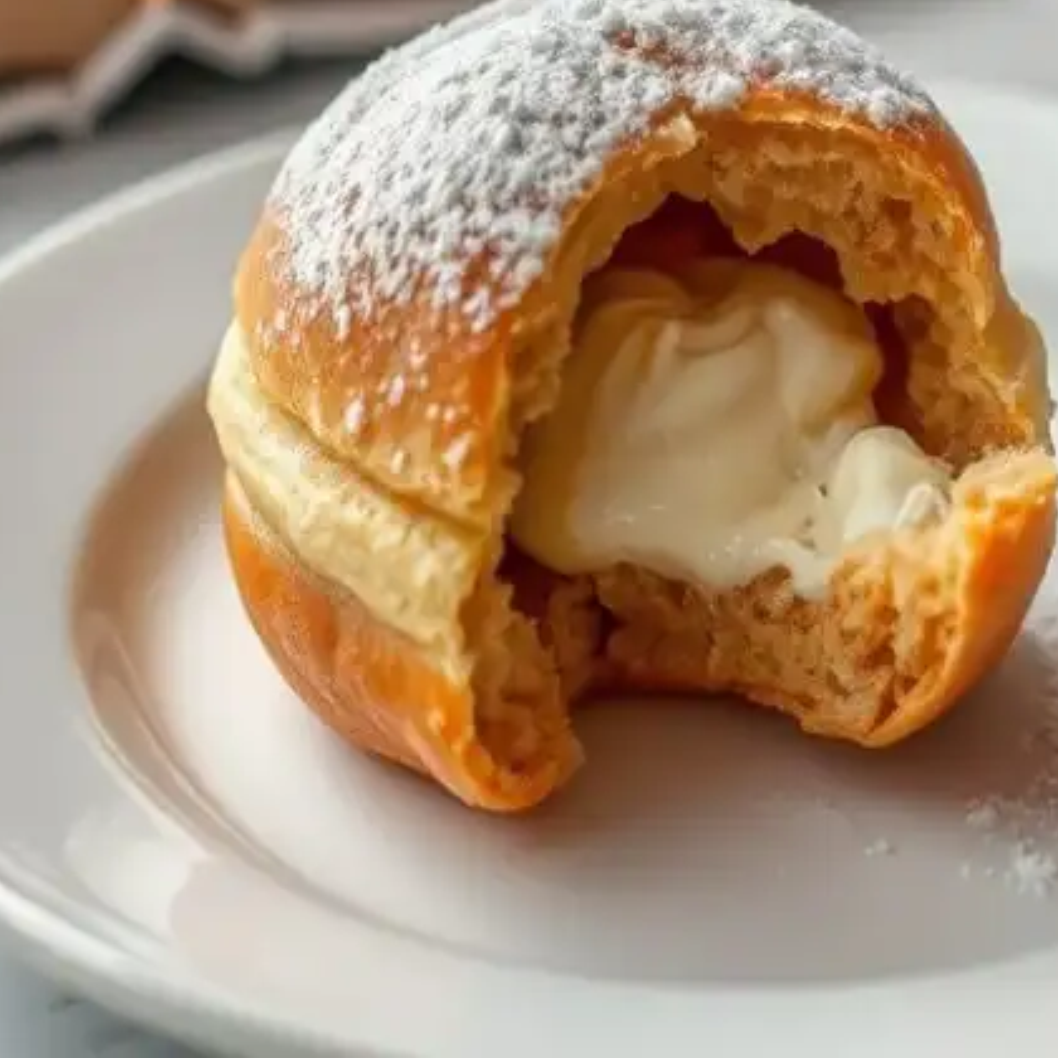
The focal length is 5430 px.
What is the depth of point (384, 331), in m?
0.58
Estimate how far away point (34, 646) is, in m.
0.59
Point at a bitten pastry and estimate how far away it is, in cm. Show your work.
Pixel: (631, 386)
Edges: (220, 447), (1031, 326)
Span in pixels = √((1031 - 220)² + (447 - 326)²) = 820 px
True span ≈ 9.0 cm
Distance = focal length · true span / span in pixels = 5430 · 9.0 / 820 = 59.6 cm
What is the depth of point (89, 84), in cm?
72.1
